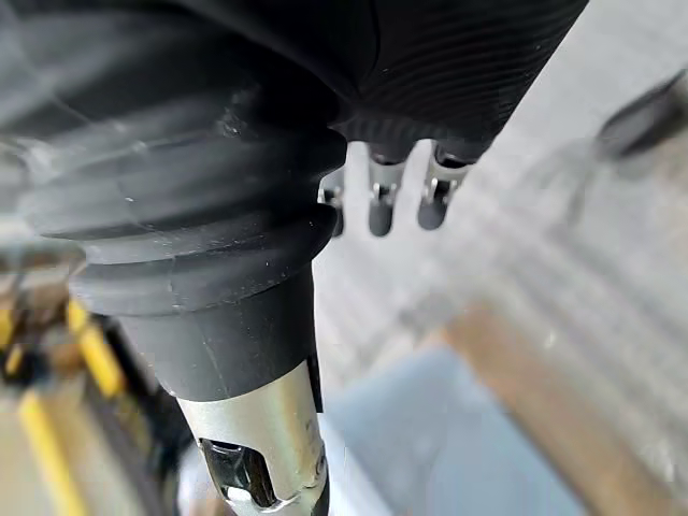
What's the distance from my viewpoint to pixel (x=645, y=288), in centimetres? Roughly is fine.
46 cm.
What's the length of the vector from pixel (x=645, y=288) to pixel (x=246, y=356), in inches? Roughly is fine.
24 in.
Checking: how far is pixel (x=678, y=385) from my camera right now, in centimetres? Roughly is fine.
47 cm.
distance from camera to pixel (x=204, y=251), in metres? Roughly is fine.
0.06 m.
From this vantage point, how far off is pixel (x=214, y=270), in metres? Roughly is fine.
0.06 m.
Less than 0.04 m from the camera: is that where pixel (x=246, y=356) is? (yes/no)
No.
